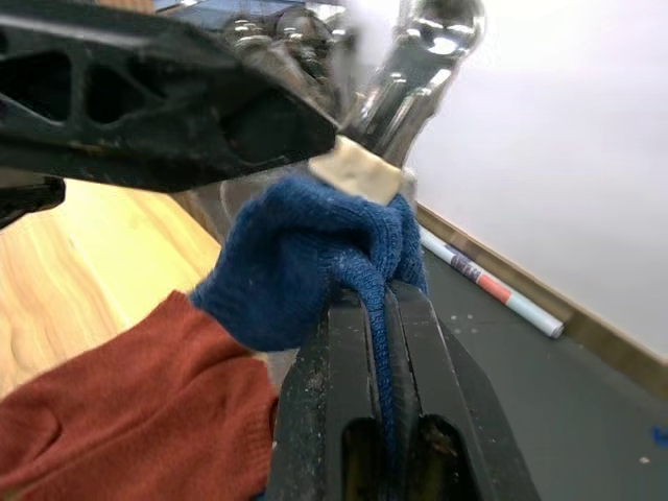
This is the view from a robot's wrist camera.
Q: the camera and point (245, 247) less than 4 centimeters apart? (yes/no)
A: No
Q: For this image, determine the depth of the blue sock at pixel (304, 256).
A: I'd estimate 9.6 centimeters.
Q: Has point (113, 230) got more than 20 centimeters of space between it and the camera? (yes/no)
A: Yes
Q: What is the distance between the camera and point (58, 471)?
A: About 22.7 centimeters from the camera.
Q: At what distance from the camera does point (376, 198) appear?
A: 9.6 centimeters or so.
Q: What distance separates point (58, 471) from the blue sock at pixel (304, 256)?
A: Looks like 23.3 centimeters.
